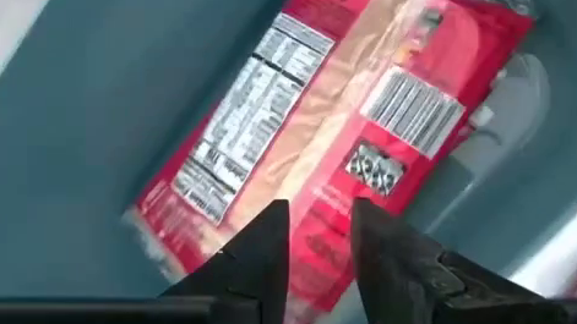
> The teal basket at (74, 114): still ahead of the fingertips after they advance 10 cm in the direction they face?
no
> What is the projected distance from the fingertips to the popcorn bag at (343, 131) along the approach direction? Use cm. Use a full sentence.
Along the gripper's pointing direction, the popcorn bag at (343, 131) lies ahead of the fingertips by 9.0 cm.
> My fingers vs the teal basket at (74, 114): how far apart, left to right? Use cm. Use a full sentence.
Centering the tool tip on the teal basket at (74, 114) calls for a sideways translation of 10.7 cm left.
> In the image seen by the wrist camera, must the arm shift upward or downward to aim at the teal basket at (74, 114)? Use a full sentence.
From the wrist cam's viewpoint, getting the tool on the teal basket at (74, 114) means going up.
> How far apart sideways are the gripper tips and the popcorn bag at (343, 131), and in what direction? Use cm. Use a full sentence.
Seen from the wrist camera, the popcorn bag at (343, 131) is offset from the fingertips by 1.8 cm right.
